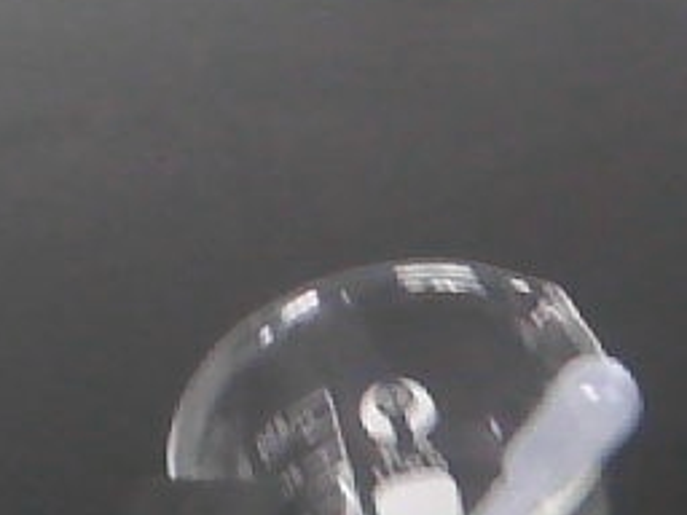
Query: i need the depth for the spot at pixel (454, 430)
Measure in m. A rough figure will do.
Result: Somewhere near 0.27 metres.
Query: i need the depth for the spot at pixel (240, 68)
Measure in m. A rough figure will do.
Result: Somewhere near 0.52 metres.
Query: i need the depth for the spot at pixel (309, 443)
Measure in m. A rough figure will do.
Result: Somewhere near 0.26 metres.
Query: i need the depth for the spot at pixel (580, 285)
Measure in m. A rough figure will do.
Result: Somewhere near 0.38 metres.
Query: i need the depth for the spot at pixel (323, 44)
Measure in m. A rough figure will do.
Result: Somewhere near 0.52 metres.
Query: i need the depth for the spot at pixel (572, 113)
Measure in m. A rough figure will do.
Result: Somewhere near 0.45 metres.
